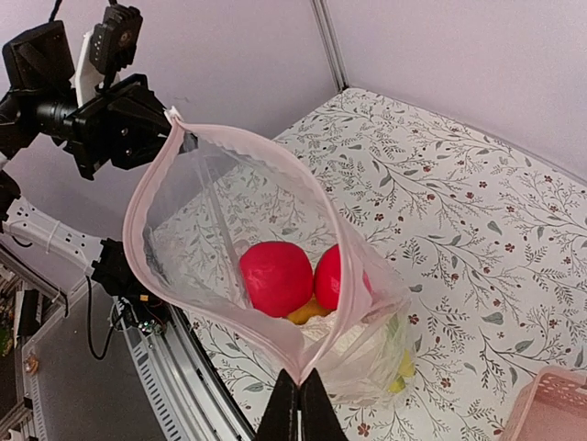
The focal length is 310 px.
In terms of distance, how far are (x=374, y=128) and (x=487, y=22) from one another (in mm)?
360

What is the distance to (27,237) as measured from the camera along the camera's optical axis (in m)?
0.406

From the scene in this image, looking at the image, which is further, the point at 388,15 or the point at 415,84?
the point at 415,84

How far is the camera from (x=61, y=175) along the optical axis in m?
0.567

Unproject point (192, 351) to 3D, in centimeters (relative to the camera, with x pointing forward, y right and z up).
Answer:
(48.4, -17.6, -22.7)

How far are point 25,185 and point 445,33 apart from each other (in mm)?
964

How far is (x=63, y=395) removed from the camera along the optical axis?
483 millimetres

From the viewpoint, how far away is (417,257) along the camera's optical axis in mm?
468

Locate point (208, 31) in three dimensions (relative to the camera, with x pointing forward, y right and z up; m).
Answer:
(0.609, -0.196, 0.426)

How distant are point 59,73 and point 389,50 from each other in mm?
708

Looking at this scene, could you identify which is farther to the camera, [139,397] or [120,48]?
[139,397]

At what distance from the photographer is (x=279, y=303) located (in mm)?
280

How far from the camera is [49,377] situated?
1.721ft

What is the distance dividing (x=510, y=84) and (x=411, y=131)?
0.830ft

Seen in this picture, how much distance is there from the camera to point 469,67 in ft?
1.737

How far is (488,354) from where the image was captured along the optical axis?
0.338 meters

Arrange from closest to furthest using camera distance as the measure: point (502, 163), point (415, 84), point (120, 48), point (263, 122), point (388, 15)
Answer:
point (120, 48) → point (502, 163) → point (388, 15) → point (415, 84) → point (263, 122)
